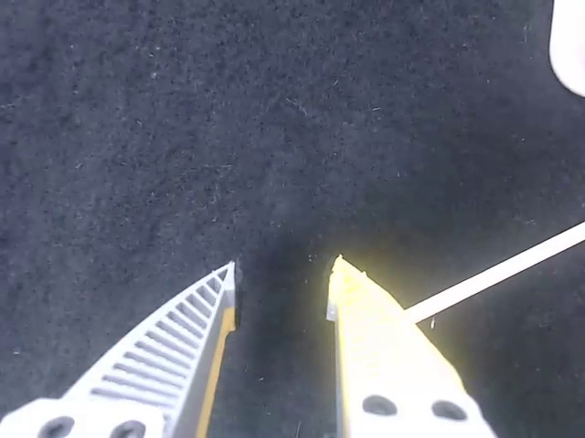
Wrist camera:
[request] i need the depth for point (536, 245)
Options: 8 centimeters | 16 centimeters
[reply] 16 centimeters
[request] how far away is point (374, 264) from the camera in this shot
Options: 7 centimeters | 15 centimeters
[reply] 15 centimeters
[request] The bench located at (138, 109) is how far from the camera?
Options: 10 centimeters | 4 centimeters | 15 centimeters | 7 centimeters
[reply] 15 centimeters
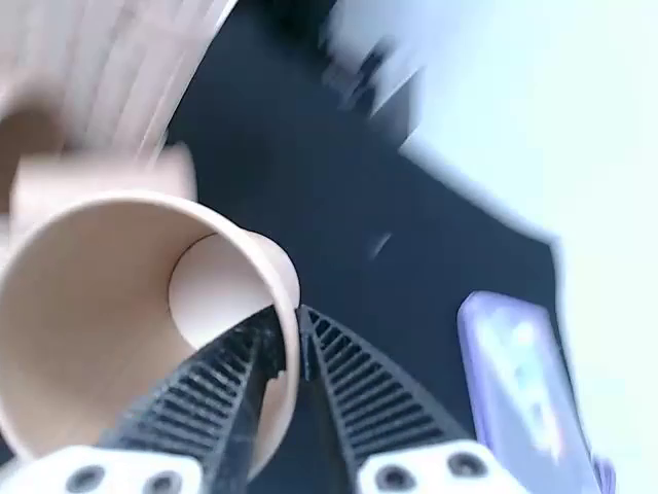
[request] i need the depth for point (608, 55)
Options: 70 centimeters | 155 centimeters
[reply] 70 centimeters
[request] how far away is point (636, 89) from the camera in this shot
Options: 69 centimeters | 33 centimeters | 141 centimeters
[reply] 69 centimeters
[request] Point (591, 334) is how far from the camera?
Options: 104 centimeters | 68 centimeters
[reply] 68 centimeters
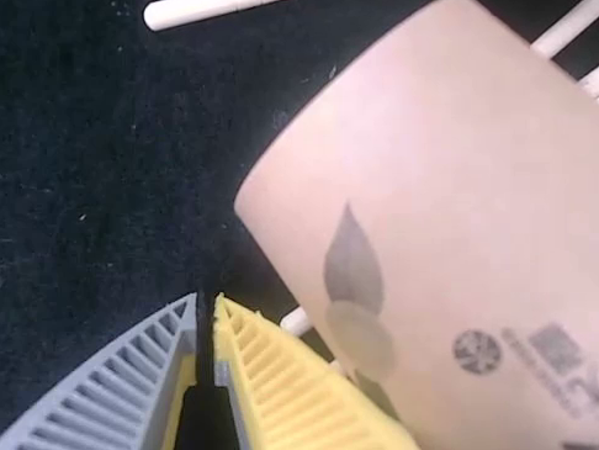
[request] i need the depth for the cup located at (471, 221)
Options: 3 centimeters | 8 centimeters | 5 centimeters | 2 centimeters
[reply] 8 centimeters
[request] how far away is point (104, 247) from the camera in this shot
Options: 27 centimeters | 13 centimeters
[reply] 13 centimeters
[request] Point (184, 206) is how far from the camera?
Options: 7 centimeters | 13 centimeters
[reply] 13 centimeters
